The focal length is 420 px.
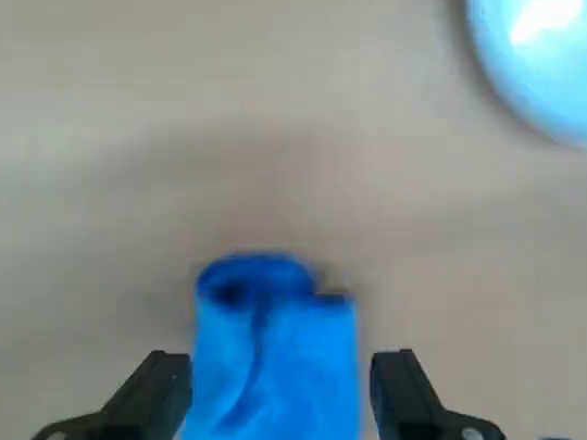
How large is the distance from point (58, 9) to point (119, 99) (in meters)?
0.059

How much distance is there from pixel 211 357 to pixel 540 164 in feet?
0.806

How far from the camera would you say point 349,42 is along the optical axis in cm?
25.1

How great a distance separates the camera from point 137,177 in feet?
0.901

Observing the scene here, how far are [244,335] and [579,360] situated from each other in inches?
9.83

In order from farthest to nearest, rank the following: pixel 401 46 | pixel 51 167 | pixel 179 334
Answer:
pixel 179 334, pixel 51 167, pixel 401 46

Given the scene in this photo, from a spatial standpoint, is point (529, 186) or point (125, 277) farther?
point (125, 277)

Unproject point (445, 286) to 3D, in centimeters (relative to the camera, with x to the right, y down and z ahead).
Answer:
(10.6, 4.6, 28.8)

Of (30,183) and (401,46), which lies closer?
(401,46)

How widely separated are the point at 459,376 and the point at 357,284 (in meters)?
0.109

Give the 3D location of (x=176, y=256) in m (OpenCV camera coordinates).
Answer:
(-0.079, 0.025, 0.287)

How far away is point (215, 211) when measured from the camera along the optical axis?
0.279 metres

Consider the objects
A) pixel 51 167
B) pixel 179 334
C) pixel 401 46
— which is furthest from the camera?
pixel 179 334

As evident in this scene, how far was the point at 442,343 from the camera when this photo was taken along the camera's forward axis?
299mm

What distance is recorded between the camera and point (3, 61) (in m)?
0.260

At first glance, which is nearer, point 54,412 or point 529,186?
point 529,186

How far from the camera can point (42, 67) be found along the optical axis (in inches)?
10.23

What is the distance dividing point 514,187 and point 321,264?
13.7cm

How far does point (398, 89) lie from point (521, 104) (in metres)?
0.076

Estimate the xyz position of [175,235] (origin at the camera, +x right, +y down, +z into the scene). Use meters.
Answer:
(-0.078, 0.010, 0.283)

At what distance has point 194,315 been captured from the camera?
0.297 m

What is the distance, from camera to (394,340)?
29.9 cm

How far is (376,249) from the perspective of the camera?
0.282 metres
